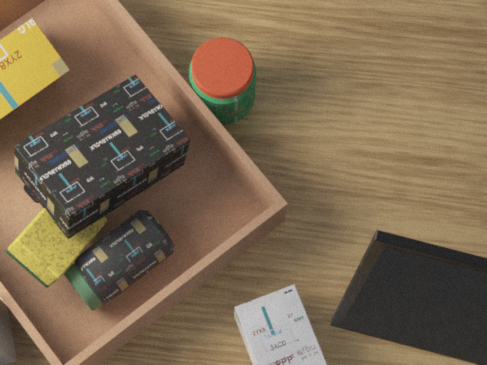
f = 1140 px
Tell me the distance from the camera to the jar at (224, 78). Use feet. Roughly 4.1 feet.
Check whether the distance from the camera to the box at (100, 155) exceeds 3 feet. Yes
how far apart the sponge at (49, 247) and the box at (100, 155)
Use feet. About 0.4 feet apart.
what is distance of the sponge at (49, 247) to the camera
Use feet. Estimated at 3.9 feet.
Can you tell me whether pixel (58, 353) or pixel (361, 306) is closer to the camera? Pixel (361, 306), it seems.
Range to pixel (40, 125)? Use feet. About 4.3 feet from the camera.
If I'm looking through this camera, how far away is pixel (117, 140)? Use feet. 3.9 feet or so.
